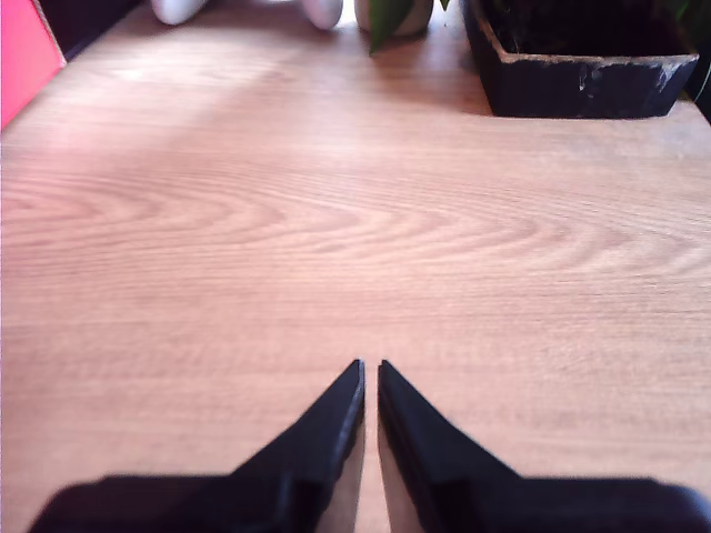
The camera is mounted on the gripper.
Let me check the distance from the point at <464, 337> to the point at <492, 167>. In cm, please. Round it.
12
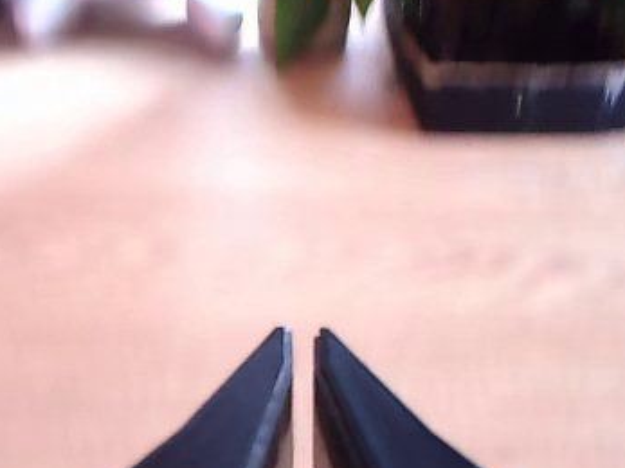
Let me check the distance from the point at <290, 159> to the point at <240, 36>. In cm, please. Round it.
16
